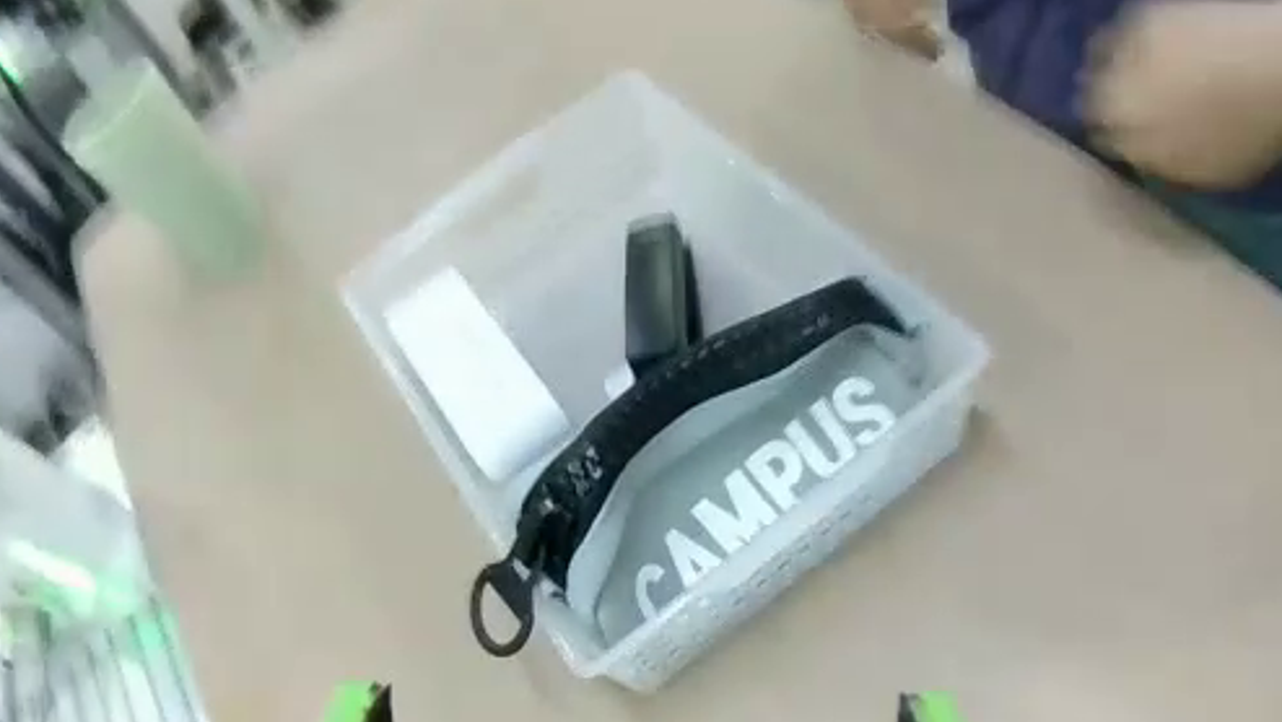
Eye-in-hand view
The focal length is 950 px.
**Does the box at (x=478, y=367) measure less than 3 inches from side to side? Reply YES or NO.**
YES

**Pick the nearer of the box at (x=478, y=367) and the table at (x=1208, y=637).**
table

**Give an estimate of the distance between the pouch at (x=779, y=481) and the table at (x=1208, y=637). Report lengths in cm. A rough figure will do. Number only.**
20

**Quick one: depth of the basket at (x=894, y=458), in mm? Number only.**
378

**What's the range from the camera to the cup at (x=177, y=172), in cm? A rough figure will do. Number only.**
65

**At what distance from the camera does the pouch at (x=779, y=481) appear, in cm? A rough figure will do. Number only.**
40

